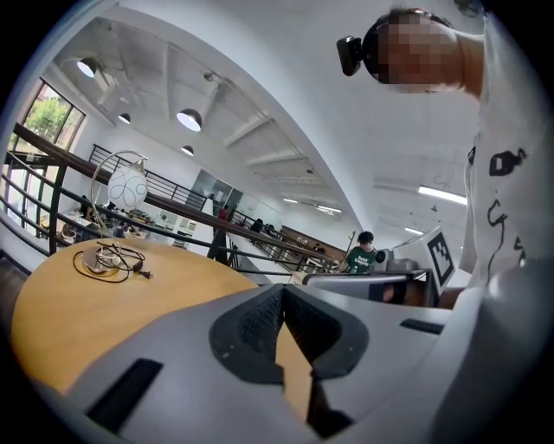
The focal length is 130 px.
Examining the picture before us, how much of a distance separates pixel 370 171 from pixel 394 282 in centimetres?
383.6

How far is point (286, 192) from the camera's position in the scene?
6.545m

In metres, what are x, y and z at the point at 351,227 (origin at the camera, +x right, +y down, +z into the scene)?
(3.277, 0.270, 5.513)

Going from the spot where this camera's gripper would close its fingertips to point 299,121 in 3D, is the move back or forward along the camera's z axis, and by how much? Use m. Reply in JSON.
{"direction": "forward", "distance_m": 1.047}

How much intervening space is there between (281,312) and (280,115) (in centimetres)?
151.4

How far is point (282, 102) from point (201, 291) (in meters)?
1.545

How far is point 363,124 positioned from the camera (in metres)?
1.925

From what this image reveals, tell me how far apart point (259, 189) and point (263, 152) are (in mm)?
2381

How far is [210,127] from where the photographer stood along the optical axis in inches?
149.20

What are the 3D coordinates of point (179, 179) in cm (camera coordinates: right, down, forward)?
(-409.2, -174.4, 443.9)

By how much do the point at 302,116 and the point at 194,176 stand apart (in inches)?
211.36

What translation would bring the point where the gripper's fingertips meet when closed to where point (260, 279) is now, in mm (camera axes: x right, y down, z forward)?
(-560, 1572, 3356)

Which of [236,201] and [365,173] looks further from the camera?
[236,201]

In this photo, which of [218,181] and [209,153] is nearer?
[209,153]

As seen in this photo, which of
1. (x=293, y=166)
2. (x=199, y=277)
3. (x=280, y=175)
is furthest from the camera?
(x=280, y=175)

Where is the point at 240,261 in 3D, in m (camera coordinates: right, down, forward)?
(-1.547, 1.554, 4.871)

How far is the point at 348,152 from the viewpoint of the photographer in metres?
1.987

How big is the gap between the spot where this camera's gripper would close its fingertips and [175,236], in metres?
1.067

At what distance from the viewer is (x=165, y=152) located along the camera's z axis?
3754 millimetres

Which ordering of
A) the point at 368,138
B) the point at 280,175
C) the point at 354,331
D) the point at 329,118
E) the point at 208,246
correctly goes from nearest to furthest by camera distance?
the point at 354,331
the point at 208,246
the point at 329,118
the point at 368,138
the point at 280,175

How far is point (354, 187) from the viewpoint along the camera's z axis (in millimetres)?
2462

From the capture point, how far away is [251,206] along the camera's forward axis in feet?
21.272

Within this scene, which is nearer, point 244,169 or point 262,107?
point 262,107

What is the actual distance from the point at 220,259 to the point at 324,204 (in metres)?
4.884

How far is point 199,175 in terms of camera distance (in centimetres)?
506.5

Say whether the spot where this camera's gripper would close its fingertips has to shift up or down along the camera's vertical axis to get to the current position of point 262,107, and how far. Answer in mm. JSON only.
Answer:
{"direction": "up", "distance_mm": 1188}

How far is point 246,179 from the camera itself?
6.110 m
